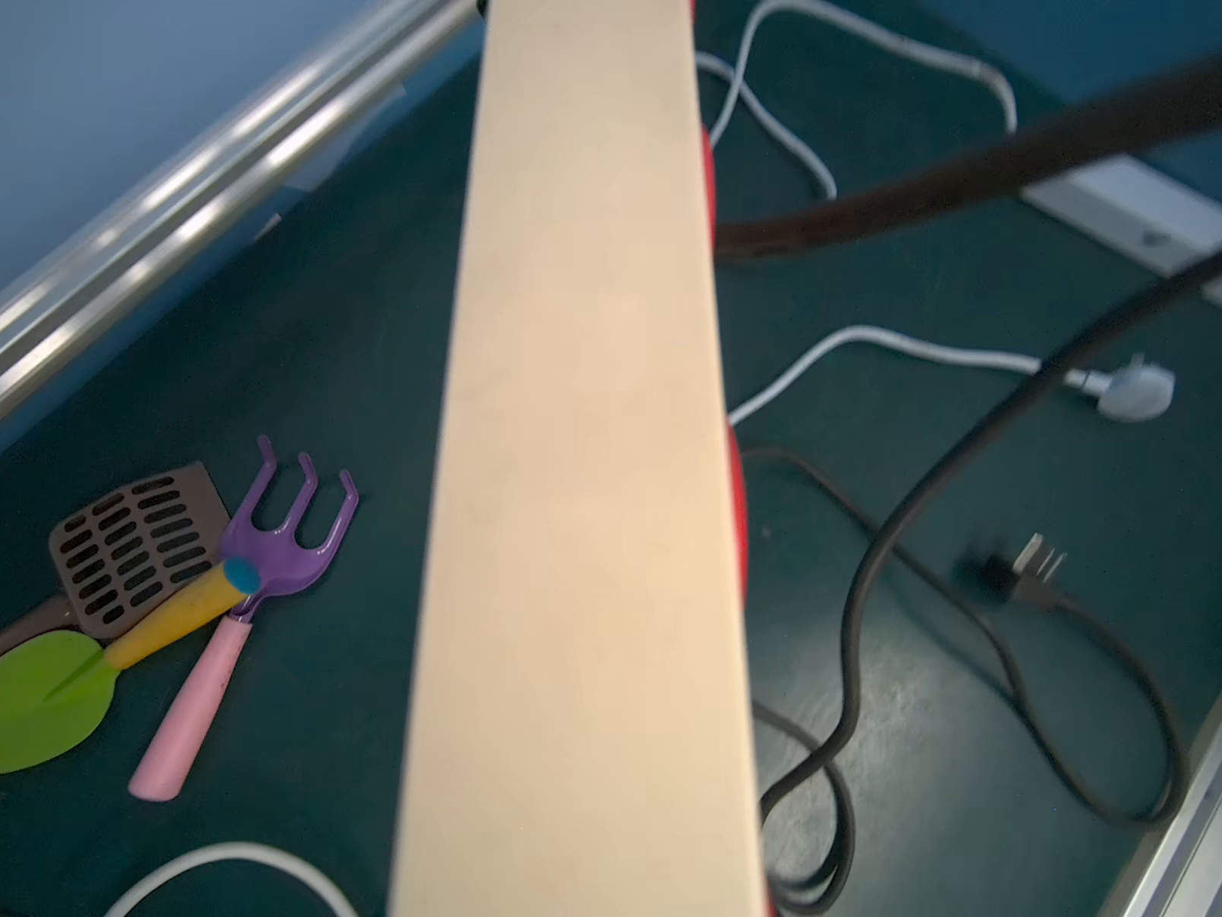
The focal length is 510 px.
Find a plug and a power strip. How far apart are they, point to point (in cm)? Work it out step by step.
Plug: at (1017, 578), depth ~ 34.1 cm
Power strip: at (1149, 218), depth ~ 39.1 cm
Offset across the image ~ 28.7 cm
Depth offset = 39.1 - 34.1 = 5.0 cm
Straight-line distance = sqrt(offset across the image**2 + depth offset**2) = sqrt(28.7**2 + 5.0**2) = 29.1 cm
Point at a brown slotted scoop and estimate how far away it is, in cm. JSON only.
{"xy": [136, 542], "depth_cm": 32.1}
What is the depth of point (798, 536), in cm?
35.5
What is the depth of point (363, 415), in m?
0.360
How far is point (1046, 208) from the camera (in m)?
0.417
